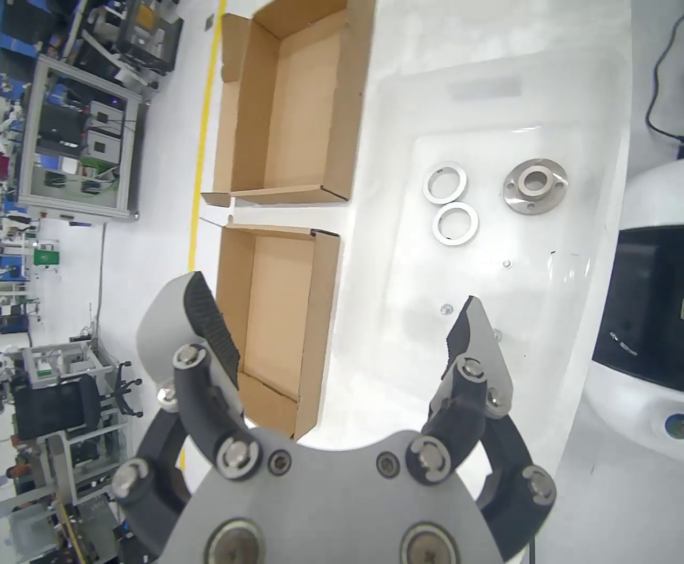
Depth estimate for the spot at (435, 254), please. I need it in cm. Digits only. 31.5
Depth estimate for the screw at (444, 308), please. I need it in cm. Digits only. 31.1
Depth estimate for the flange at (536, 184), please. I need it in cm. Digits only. 24.1
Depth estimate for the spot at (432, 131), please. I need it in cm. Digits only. 31.4
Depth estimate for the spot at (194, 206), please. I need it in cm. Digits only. 183.9
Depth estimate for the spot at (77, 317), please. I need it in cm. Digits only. 348.4
